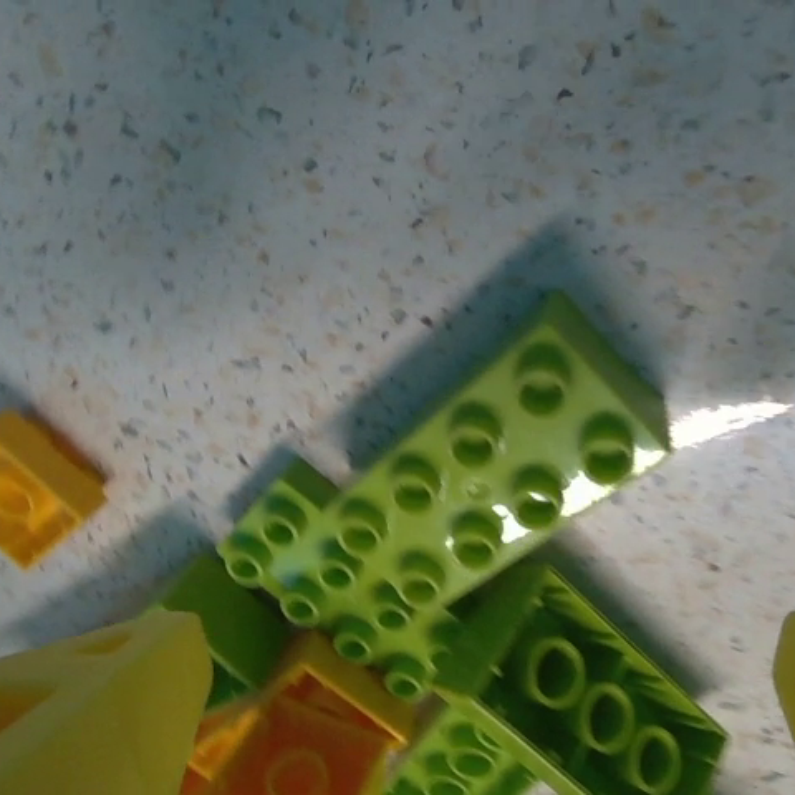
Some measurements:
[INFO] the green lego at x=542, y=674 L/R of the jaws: Right.
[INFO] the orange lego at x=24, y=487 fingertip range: 127 millimetres.
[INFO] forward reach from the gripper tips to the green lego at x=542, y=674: 28 millimetres.
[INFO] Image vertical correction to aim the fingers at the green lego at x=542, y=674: Down.
